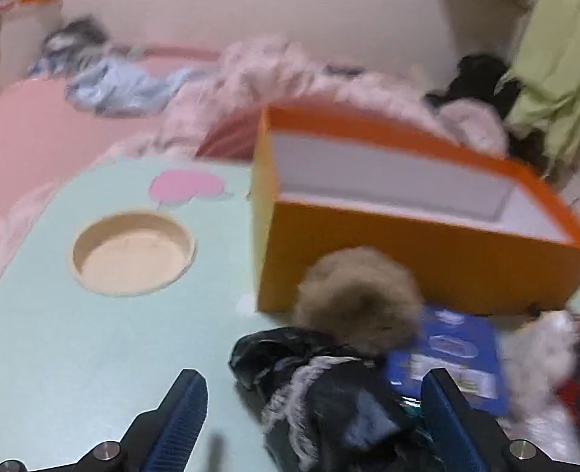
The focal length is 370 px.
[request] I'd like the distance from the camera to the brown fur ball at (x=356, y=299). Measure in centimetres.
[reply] 14.2 cm
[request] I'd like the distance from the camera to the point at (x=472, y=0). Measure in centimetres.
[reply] 110.4 cm
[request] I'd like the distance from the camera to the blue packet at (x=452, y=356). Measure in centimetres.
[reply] 15.2 cm
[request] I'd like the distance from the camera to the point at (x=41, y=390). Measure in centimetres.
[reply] 12.4 cm
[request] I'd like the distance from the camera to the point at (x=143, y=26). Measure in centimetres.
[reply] 117.9 cm
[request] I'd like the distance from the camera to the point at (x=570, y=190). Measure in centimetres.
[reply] 92.3 cm
